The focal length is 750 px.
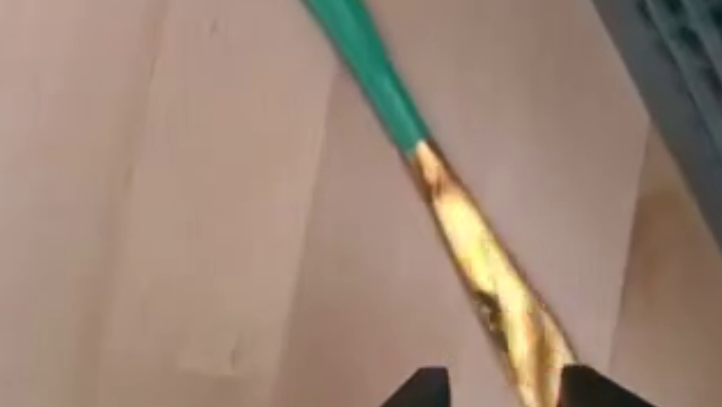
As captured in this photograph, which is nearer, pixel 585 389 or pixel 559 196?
pixel 585 389

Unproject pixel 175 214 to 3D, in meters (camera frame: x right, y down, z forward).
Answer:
(-0.049, 0.004, 0.206)

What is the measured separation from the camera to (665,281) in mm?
215

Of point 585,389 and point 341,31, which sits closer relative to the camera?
point 585,389

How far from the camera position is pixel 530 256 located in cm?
21.3

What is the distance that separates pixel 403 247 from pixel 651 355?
3.21 inches

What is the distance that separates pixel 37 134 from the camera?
0.676 ft

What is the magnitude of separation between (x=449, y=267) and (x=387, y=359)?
0.103 feet

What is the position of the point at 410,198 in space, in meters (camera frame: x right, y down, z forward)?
(0.014, -0.001, 0.212)

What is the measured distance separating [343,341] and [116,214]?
0.069 meters

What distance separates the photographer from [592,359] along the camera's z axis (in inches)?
8.31

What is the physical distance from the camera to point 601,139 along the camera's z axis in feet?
0.715

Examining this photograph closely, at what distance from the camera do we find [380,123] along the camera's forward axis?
21.3cm

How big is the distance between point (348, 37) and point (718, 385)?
0.492ft

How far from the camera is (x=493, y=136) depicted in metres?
0.215

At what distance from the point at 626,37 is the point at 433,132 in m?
0.063

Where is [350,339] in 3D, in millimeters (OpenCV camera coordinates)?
(-3, 38, 207)

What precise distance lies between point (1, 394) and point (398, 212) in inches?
4.52

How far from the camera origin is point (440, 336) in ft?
0.684

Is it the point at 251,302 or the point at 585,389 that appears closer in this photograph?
the point at 585,389

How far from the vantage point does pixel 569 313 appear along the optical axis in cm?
21.2
